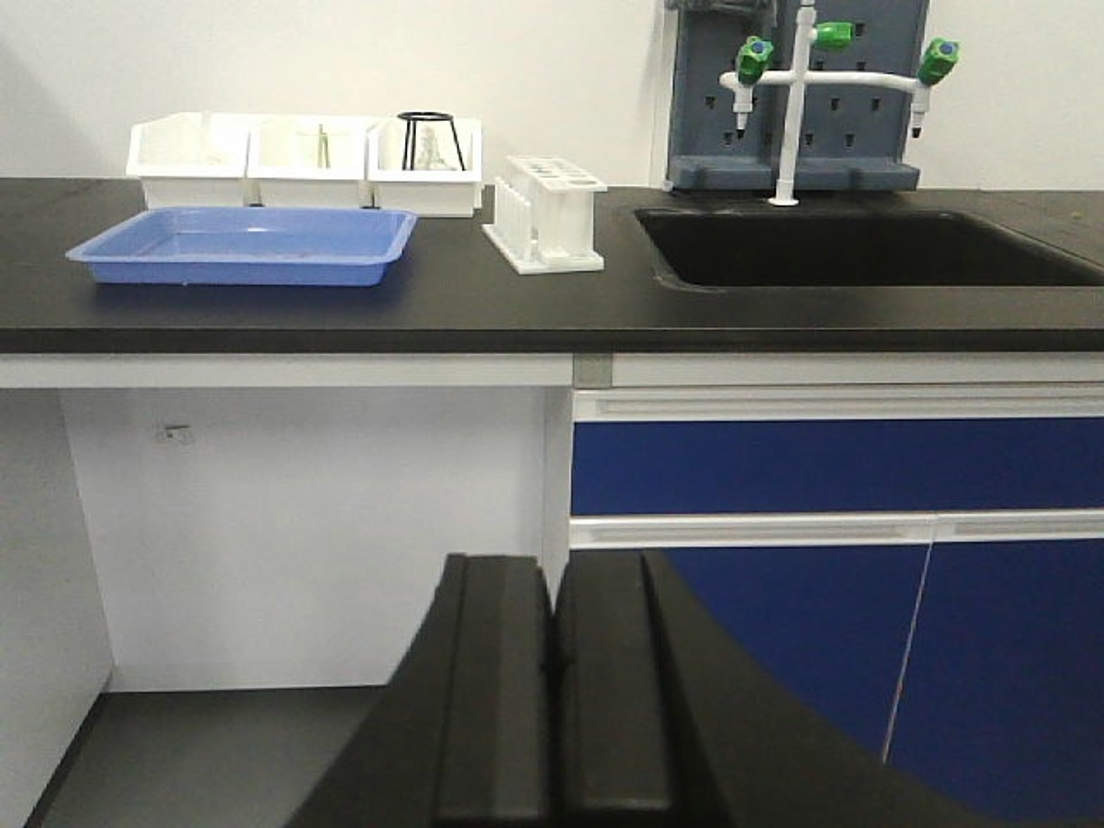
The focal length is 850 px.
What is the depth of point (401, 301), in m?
0.844
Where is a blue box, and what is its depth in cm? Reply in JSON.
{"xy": [273, 242], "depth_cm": 105.4}
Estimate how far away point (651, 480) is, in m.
0.862
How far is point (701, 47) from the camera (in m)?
1.359
